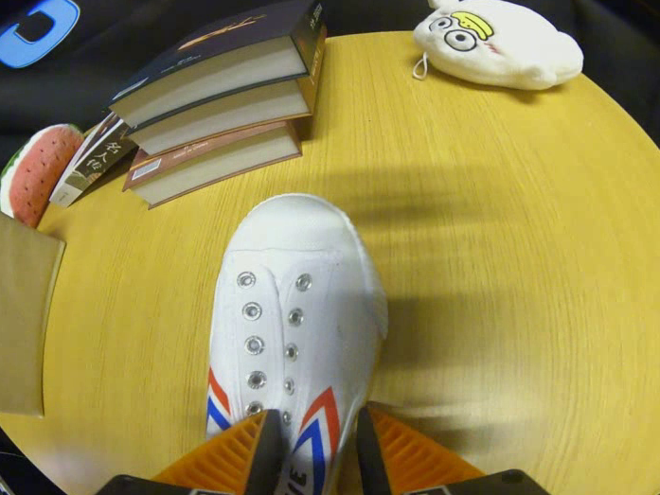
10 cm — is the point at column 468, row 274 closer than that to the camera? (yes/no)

No

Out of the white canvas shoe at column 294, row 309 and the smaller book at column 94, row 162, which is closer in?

The white canvas shoe sits closer.

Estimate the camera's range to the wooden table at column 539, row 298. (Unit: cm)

Around 15.0 cm.

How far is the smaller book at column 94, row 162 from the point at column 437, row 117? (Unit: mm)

It's about 391 mm.

